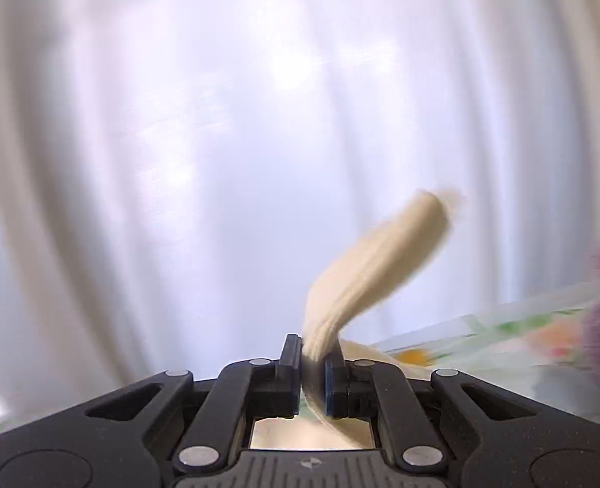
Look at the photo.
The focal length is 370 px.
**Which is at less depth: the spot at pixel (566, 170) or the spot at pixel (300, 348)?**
the spot at pixel (300, 348)

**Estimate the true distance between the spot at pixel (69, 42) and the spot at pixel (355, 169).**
0.400 meters

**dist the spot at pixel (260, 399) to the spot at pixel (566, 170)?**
0.595 meters

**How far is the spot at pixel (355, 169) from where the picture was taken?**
0.442 meters

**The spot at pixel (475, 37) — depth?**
0.397 meters

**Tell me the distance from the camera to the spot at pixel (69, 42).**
0.363 meters

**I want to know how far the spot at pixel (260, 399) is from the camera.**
0.088 meters

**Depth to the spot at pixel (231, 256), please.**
0.458 meters

